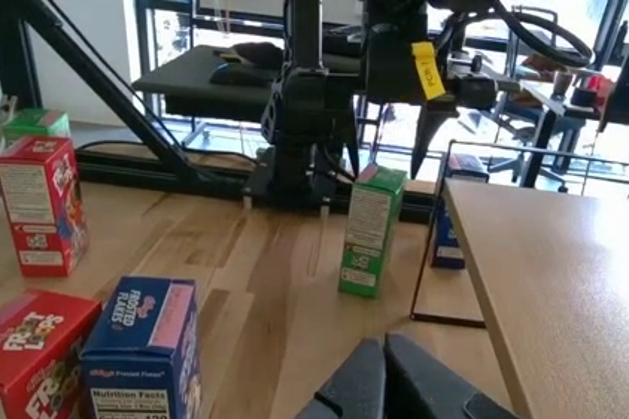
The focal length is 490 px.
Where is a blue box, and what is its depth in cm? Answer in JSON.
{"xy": [140, 351], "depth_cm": 22.9}
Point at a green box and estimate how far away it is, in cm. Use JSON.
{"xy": [376, 193], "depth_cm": 45.4}
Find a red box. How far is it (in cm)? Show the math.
Position in the image: (38, 172)
Edge pixels: (30, 138), (58, 275)
Apparent size = sqrt((58 - 30)^2 + (275 - 138)^2) = 140 px
True size: about 13.1 cm
Depth = focal length * true size / apparent size = 490 * 13.1 / 140 = 45.9 cm
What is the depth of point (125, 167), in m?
0.712
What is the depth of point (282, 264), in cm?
54.8
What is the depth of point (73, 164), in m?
0.481
